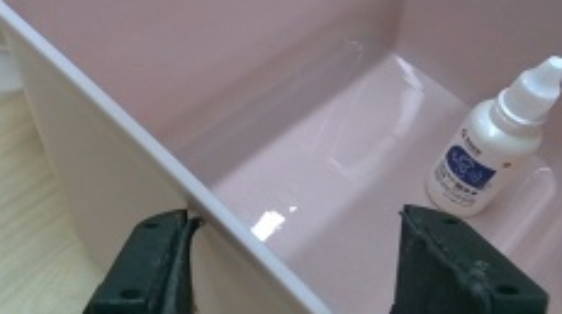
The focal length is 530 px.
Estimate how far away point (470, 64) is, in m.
0.273
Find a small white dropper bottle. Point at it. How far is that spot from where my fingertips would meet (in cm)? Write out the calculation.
Where the fingertips would meet: pixel (300, 247), depth: about 11.4 cm
Small white dropper bottle: pixel (492, 144), depth: about 21.0 cm
Ahead = object depth - fingertip depth = 21.0 - 11.4 = 9.6 cm
Right of the fingertips: about 8.5 cm
Down from the fingertips: about -3.4 cm
Distance = sqrt(ahead^2 + right^2 + down^2) = sqrt(9.6^2 + 8.5^2 + (-3.4)^2) = 13.3 cm
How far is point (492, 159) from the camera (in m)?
0.213
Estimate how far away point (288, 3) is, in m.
0.240
